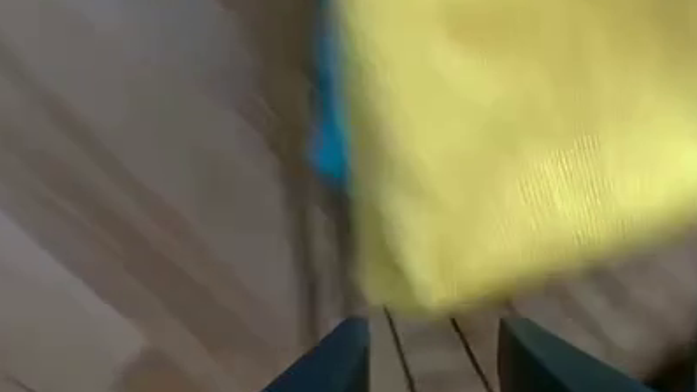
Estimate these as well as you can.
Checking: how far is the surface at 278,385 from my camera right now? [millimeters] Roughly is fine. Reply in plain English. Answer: Looking through the camera, the surface at 278,385 is about 74 mm away.
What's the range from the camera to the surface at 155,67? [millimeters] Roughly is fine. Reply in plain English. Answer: In this image, the depth of the surface at 155,67 is roughly 251 mm.
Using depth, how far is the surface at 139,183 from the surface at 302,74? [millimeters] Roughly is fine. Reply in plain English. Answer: As the crow flies, the surface at 139,183 to the surface at 302,74 is 86 mm.
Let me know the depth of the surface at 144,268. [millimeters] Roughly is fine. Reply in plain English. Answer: The range from the camera to the surface at 144,268 is 262 mm.
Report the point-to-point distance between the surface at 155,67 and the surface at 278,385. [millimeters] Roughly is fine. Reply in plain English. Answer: Between the surface at 155,67 and the surface at 278,385, the distance is 207 mm.
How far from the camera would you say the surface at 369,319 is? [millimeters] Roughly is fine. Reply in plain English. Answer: The surface at 369,319 sits 276 mm from the camera.
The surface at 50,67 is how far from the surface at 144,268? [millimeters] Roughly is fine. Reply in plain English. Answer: The distance separating the surface at 144,268 and the surface at 50,67 is roughly 92 mm.
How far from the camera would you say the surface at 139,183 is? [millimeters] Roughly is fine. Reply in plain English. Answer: From the viewpoint of this photo, the surface at 139,183 is 257 mm away.
